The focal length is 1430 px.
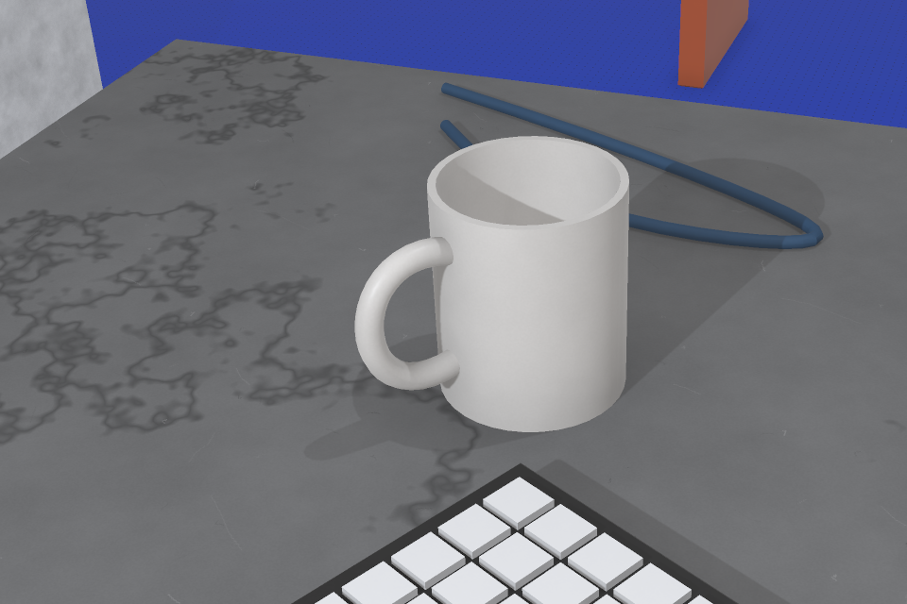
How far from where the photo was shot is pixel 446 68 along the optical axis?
297.7 centimetres

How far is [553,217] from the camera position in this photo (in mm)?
542

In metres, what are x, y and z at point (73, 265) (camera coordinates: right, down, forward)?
(-0.168, -0.016, 0.632)

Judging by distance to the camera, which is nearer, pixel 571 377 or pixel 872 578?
pixel 872 578

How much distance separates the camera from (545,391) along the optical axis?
0.504m

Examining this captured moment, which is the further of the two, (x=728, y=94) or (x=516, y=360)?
(x=728, y=94)

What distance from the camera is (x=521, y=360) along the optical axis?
1.632ft

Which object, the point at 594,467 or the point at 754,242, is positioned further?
the point at 754,242

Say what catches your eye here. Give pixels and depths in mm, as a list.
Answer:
- mug (517, 285): 481 mm

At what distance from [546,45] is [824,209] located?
8.088ft

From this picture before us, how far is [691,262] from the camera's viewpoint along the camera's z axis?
1.993ft

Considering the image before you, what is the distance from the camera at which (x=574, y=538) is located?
440 mm

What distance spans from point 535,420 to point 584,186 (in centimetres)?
8.8

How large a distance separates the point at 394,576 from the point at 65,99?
2.455m

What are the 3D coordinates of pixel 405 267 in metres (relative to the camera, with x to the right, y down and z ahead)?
(-0.016, -0.012, 0.480)

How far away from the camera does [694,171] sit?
0.666 metres

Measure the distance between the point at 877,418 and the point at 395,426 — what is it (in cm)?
17.2

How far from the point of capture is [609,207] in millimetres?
480
